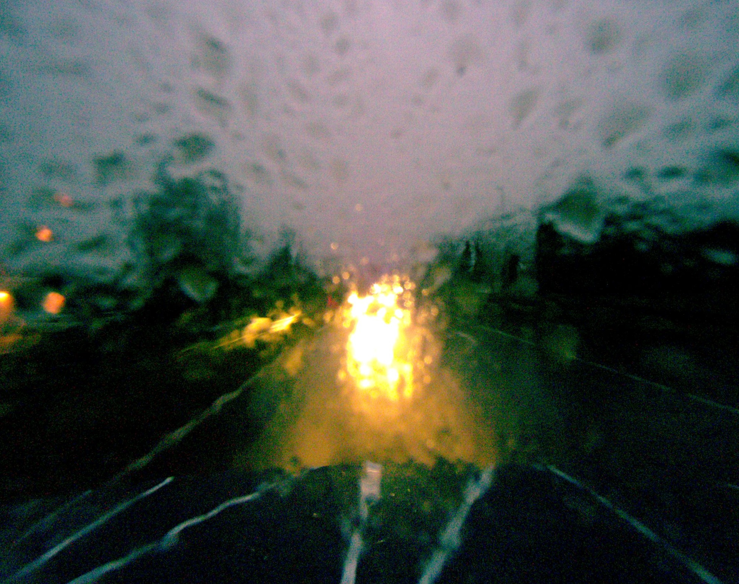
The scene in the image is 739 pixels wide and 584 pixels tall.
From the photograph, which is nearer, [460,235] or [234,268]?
[234,268]

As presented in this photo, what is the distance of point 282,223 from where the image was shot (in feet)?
79.1

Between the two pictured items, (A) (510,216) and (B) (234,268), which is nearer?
(B) (234,268)

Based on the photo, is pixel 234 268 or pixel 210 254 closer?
pixel 210 254

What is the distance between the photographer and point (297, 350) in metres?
9.93

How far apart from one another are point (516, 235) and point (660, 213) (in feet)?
82.2

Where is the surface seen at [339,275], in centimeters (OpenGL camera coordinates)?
(-430, 228, -4809)

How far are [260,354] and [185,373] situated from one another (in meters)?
4.78

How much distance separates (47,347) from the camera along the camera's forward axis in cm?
2107

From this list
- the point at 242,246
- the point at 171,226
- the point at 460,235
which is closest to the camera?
the point at 171,226

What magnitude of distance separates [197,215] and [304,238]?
7032cm

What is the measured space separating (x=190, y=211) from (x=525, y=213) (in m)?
53.8

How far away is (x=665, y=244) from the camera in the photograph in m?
38.9

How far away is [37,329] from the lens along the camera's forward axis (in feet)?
82.7

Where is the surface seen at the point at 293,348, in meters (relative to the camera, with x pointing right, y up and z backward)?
(-2.32, -1.73, -10.48)

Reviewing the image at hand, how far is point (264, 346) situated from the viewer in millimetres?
10872

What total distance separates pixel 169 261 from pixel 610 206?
63.8 feet

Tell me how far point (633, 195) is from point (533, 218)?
15.8 meters

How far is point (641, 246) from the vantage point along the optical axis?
39033mm

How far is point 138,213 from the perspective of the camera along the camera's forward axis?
1095 cm

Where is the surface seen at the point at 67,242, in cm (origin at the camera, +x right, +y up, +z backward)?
(-1951, 316, -2262)

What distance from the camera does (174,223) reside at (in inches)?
435

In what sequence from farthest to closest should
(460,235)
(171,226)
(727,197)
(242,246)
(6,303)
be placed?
(460,235), (727,197), (6,303), (242,246), (171,226)
